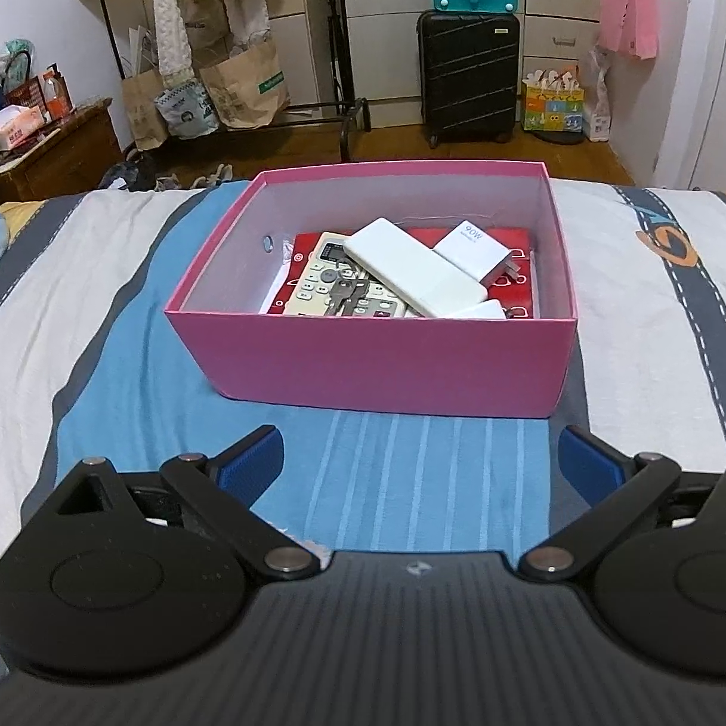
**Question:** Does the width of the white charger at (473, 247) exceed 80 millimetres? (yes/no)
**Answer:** no

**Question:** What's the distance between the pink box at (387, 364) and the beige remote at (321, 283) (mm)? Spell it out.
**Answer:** one hundred forty-two millimetres

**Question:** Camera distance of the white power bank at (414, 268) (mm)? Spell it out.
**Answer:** three hundred eighty-five millimetres

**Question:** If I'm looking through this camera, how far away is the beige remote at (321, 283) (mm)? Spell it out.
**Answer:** four hundred two millimetres

